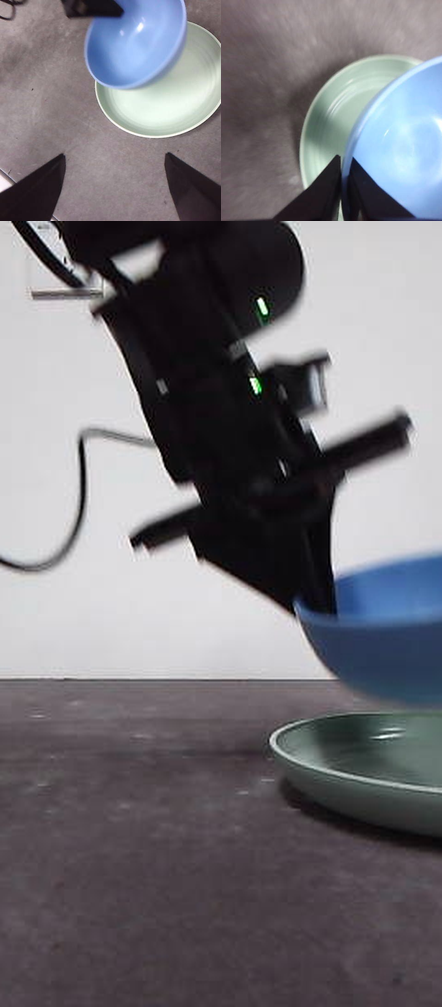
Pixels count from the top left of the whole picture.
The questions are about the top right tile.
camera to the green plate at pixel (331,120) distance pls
21.6cm.

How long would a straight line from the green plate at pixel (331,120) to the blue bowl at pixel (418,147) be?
9.0cm.

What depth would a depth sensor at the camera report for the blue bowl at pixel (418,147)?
16.1cm.

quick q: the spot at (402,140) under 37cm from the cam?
Yes.

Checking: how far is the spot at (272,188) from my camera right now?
20.0cm.

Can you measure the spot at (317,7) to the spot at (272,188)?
20.2cm.

